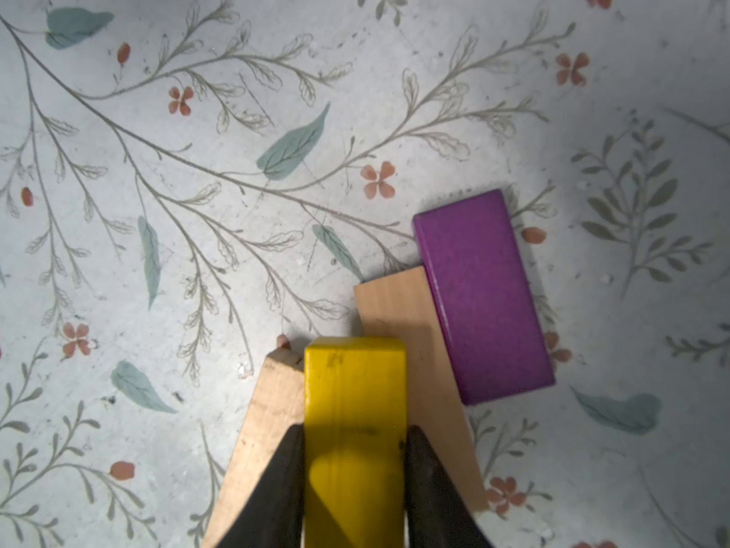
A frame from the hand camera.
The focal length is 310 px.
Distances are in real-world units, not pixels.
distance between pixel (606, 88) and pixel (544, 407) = 102 millimetres
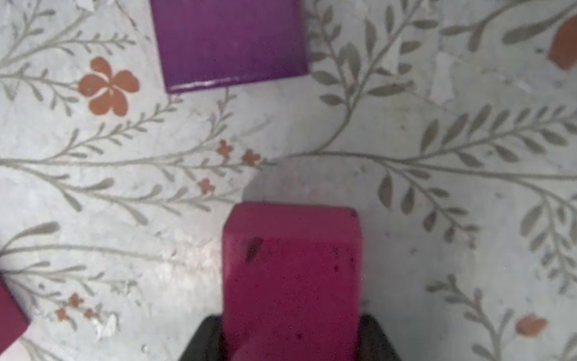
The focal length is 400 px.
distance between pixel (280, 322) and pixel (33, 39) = 84 millimetres
